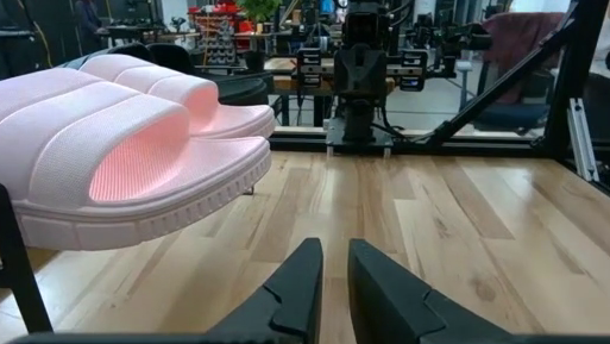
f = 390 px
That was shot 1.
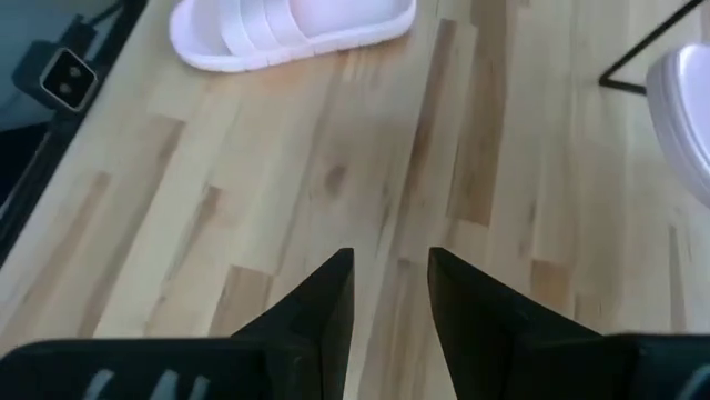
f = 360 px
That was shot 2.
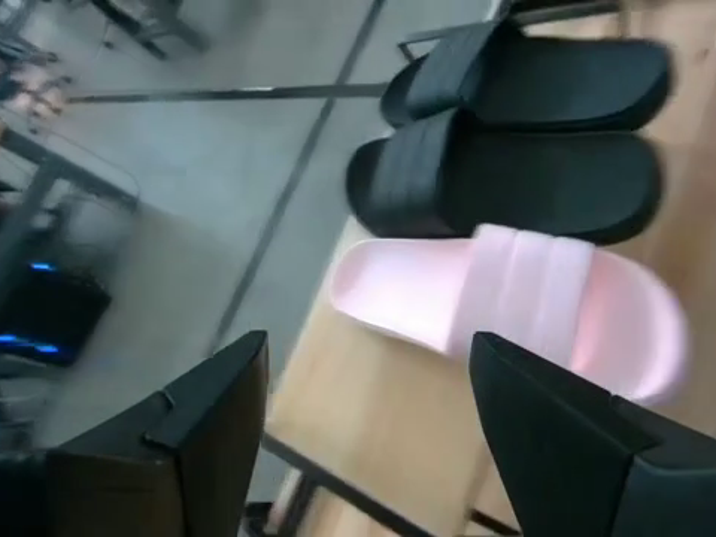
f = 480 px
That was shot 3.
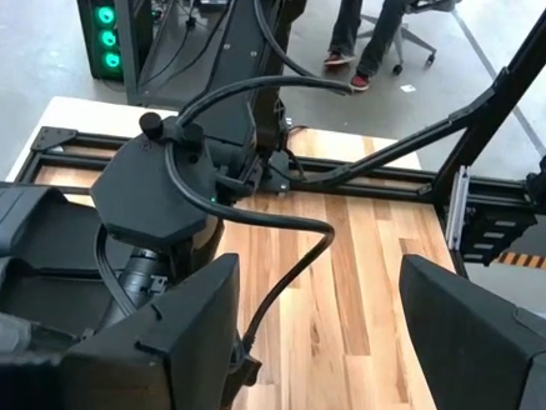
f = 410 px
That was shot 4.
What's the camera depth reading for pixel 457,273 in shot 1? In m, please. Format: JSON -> {"estimate_m": 0.397}
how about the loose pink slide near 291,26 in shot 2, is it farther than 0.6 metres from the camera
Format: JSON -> {"estimate": false}
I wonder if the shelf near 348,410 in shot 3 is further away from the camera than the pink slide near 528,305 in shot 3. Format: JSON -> {"estimate": true}
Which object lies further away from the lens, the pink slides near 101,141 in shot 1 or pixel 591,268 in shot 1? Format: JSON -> {"estimate": "pixel 591,268 in shot 1"}
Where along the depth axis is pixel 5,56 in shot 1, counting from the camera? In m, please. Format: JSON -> {"estimate_m": 3.817}
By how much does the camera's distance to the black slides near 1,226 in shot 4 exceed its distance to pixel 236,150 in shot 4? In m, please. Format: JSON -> {"estimate_m": 0.125}
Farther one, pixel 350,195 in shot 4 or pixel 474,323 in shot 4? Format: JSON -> {"estimate": "pixel 350,195 in shot 4"}
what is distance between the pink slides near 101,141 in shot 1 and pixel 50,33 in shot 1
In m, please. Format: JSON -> {"estimate_m": 5.174}
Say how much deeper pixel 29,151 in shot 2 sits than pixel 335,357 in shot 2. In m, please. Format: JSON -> {"estimate_m": 0.261}
